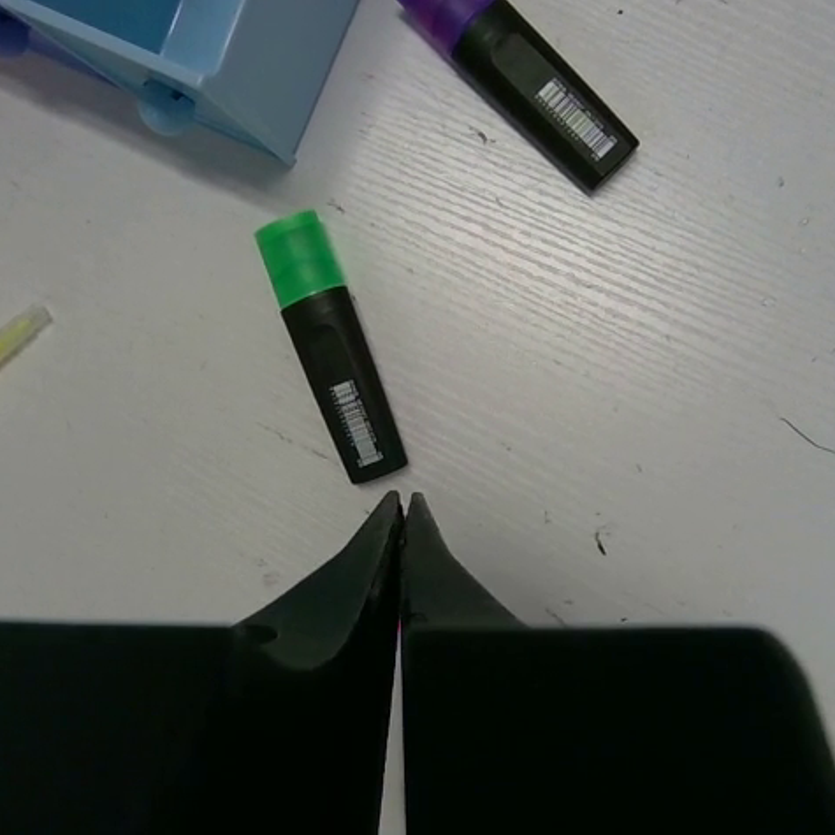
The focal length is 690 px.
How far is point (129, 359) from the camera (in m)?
0.289
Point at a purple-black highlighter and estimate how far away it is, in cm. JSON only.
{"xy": [524, 78], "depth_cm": 24.5}
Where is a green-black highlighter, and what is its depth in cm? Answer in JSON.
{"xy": [317, 306], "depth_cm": 25.9}
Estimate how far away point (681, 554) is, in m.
0.257
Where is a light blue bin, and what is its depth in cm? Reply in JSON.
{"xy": [234, 67], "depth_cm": 21.0}
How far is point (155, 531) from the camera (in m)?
0.291
